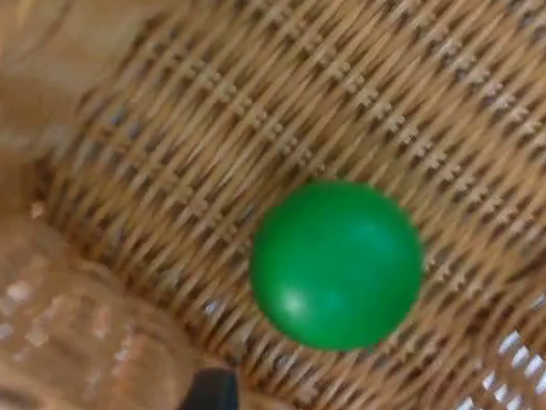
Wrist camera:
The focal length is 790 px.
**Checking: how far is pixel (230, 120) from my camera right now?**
Roughly 22.1 cm from the viewpoint.

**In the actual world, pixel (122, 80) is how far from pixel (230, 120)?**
About 3.1 cm apart.

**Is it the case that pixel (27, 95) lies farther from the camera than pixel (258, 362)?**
No

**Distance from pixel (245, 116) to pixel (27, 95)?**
Best guess: 6.0 cm.

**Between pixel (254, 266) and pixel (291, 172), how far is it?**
Approximately 3.0 cm.

